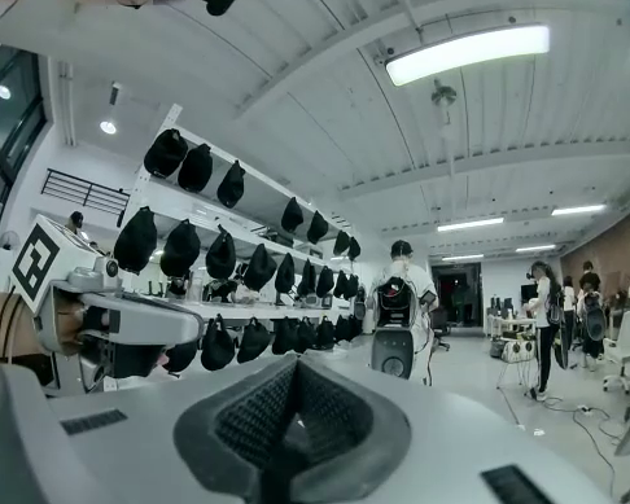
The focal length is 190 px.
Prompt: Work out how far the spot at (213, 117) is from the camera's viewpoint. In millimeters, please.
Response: 1739

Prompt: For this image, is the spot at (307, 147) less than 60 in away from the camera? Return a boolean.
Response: false

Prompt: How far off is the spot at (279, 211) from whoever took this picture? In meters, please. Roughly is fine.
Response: 1.65

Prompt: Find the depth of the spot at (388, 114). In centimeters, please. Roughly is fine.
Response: 169

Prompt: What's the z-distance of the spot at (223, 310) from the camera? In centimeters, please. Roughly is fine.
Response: 89

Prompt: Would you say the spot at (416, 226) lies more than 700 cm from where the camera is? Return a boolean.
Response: false

